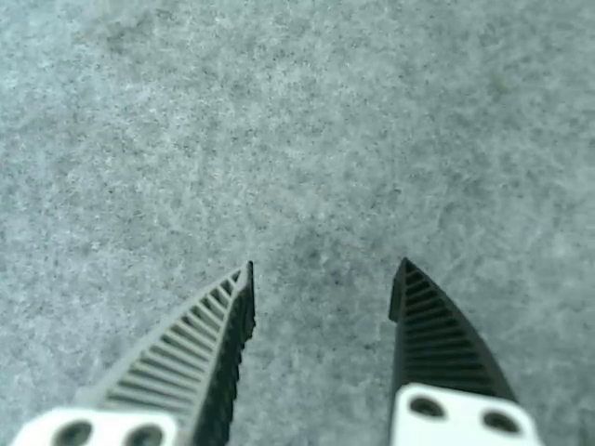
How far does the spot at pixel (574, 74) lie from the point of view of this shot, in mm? 162 mm
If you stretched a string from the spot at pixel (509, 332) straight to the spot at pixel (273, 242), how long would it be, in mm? 91 mm
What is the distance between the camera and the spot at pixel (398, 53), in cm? 16.3 cm
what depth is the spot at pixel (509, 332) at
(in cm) 15.3 cm
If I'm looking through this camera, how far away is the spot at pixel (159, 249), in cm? 15.7 cm
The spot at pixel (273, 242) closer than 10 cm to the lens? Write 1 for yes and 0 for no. 0
